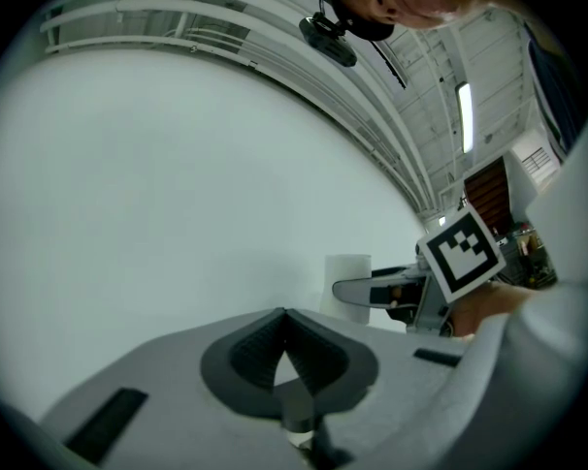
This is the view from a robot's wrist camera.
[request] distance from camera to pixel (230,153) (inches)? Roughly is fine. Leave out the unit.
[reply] 11
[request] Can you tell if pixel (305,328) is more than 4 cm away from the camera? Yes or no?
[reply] yes
